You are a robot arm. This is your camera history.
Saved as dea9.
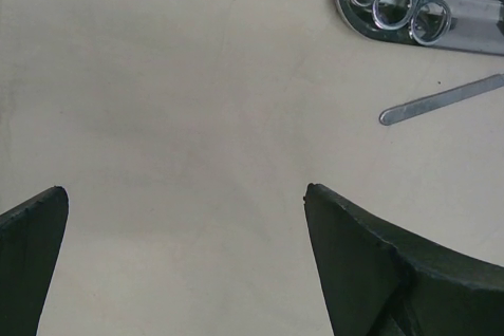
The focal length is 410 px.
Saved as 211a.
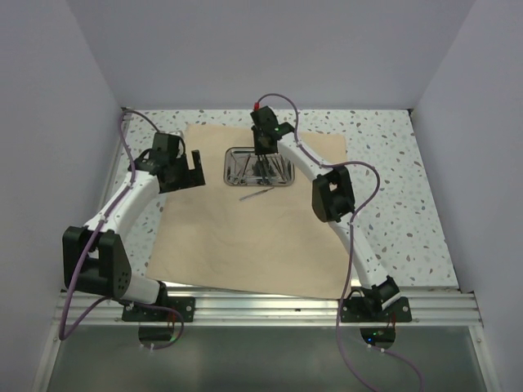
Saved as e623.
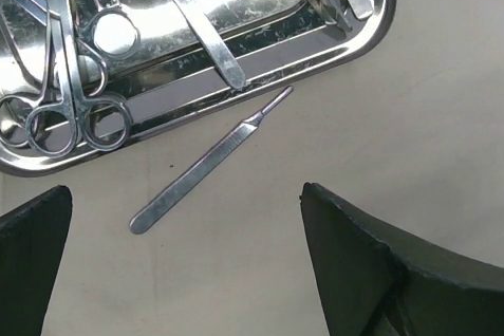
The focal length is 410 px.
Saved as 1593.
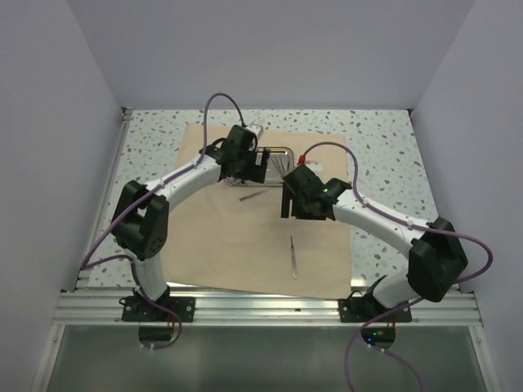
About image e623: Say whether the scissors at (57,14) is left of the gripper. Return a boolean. True
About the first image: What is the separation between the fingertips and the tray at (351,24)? Roughly 6.4 inches
